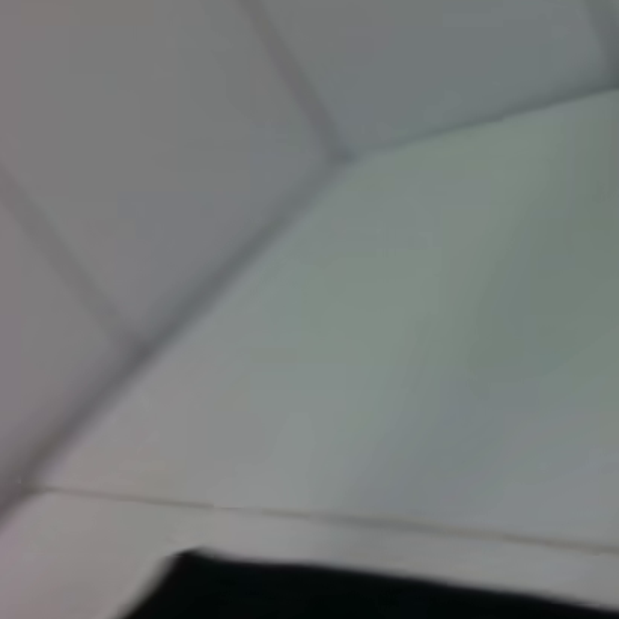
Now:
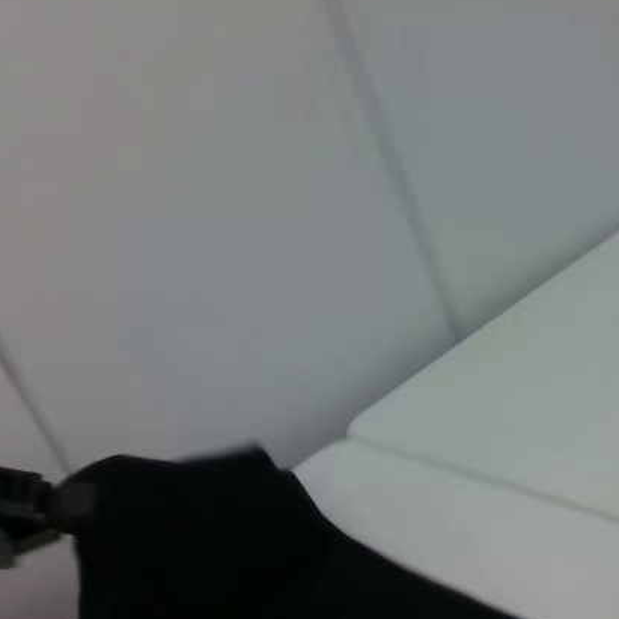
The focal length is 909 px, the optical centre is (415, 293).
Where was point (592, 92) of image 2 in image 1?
[224, 97]
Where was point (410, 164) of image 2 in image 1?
[38, 198]
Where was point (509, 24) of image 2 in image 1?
[120, 41]
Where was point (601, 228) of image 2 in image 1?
[261, 227]
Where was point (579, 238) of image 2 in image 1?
[240, 241]
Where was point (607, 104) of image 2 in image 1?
[242, 107]
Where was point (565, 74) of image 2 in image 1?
[192, 83]
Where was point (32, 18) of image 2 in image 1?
out of view
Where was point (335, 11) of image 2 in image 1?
out of view
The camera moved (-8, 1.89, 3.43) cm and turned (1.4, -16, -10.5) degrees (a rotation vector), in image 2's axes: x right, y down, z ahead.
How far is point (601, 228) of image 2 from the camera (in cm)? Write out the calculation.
In image 1: (261, 227)
Lens distortion: small
With the camera's turn undone = (261, 227) rotated by (-1.4, 16, 10.5) degrees = (528, 246)
Parallax in x = 528 - 601 = -73 px
Pixels from centre = 528 - 415 = 113 px
Depth = (focal length * move right - pixels from centre * move ahead) / parallax = (909 * (-8) - 113 * 3.43) / (-73) = (-7272 - 387.59) / (-73) = -7659.59 / (-73) = 104.9 cm
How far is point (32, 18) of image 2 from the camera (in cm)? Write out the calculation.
In image 1: out of view, so can't triangulate
Depth: about 72.4 cm
